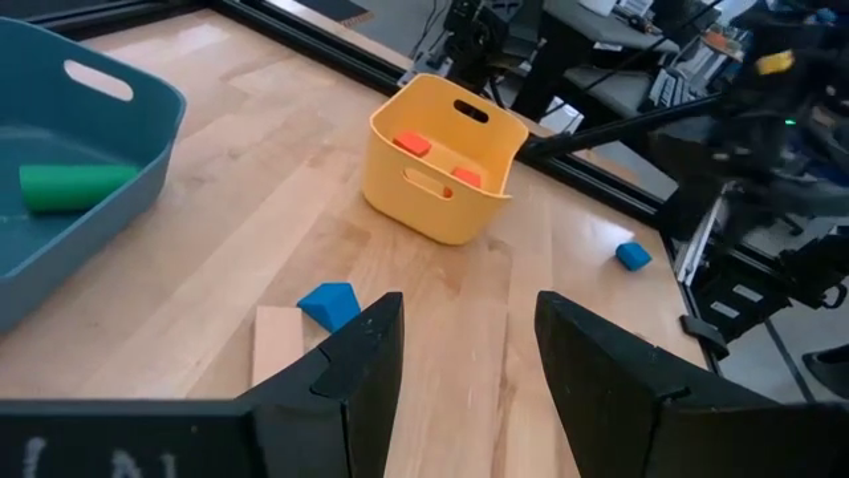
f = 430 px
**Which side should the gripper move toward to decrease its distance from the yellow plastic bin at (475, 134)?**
Right.

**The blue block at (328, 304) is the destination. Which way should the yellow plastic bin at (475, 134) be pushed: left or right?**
Left.

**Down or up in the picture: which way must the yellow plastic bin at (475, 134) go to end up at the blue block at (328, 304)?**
Down.

